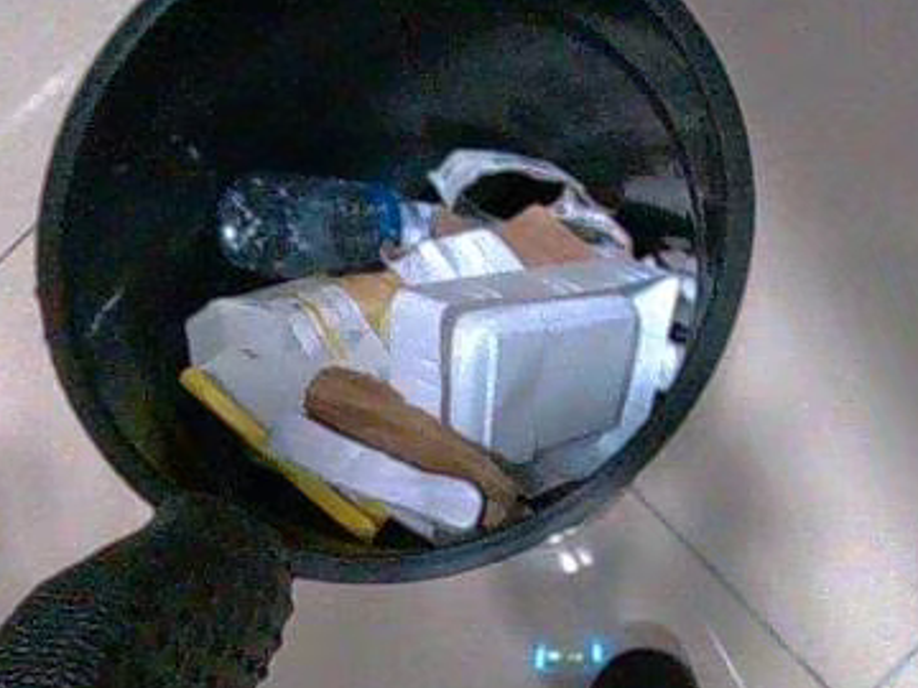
> What's the overall length of the trash at pixel x=291, y=225?
4.2 inches
> Quick one: depth of the rubbish bin?
18.8 inches
> Could you tell me how far apart the trash at pixel x=291, y=225 and the rubbish bin at pixel x=371, y=29 really are?
3.8 inches
